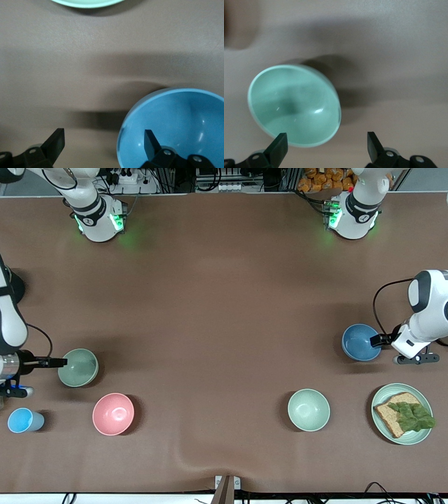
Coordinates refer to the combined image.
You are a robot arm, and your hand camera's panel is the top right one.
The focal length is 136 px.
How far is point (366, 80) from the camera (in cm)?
20.9
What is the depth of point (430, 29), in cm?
16.9
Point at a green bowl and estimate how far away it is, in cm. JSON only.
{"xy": [294, 105], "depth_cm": 23.7}
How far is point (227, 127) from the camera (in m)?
0.303
